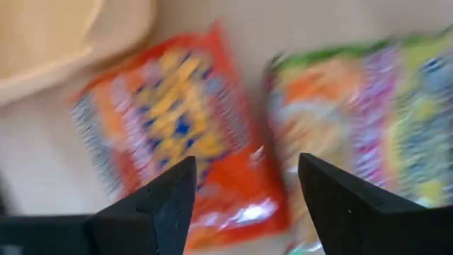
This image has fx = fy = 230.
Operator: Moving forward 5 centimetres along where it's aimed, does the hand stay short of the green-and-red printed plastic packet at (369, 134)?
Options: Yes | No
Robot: No
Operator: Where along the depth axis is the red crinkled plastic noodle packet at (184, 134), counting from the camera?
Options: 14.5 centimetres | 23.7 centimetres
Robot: 14.5 centimetres
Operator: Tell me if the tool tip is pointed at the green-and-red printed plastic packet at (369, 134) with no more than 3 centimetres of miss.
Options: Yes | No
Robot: No
